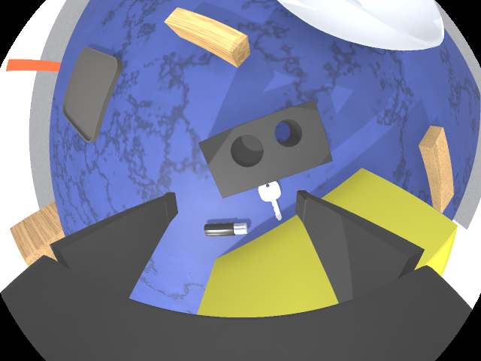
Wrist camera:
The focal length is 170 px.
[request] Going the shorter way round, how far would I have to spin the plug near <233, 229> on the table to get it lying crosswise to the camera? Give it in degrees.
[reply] Approx. 8°.
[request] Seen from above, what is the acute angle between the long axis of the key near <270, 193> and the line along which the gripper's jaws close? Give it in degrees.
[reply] Approx. 70°.
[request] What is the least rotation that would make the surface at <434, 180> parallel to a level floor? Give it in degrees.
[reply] Approx. 89°.
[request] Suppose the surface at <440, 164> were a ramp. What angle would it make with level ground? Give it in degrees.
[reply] Approx. 1°.
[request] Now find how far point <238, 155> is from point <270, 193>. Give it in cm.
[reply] Approx. 6.3 cm.
